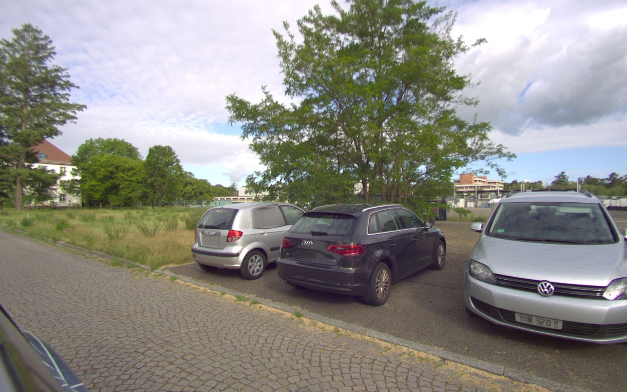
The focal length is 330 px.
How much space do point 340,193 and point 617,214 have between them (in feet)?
25.7

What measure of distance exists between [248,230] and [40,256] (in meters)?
7.15

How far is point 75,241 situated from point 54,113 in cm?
5256

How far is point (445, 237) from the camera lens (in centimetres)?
699

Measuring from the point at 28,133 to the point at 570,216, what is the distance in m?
64.0

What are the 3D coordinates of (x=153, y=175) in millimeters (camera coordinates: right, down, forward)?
(-27068, -3353, 56967)

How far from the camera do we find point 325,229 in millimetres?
4719

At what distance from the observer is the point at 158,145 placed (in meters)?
58.3

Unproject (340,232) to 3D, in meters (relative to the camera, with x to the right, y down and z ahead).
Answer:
(0.45, 0.52, 4.63)

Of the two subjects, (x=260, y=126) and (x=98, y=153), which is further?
(x=98, y=153)

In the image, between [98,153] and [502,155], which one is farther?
[98,153]

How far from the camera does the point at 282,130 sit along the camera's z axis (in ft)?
35.6

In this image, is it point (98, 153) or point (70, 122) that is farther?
point (98, 153)

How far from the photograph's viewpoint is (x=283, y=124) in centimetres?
1136

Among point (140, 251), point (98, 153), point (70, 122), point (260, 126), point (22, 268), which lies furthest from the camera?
point (98, 153)

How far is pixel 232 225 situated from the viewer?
615 cm

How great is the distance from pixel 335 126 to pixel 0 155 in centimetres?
6138

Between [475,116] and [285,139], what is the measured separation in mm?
9132

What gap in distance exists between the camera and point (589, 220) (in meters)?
4.69

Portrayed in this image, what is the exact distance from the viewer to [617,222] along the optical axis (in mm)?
3782

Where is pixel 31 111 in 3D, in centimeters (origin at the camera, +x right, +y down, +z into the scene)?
(-4315, -1268, 5070)

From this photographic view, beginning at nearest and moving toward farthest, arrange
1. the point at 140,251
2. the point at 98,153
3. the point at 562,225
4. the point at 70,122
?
the point at 562,225 → the point at 140,251 → the point at 70,122 → the point at 98,153

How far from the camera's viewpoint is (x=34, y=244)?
12263mm
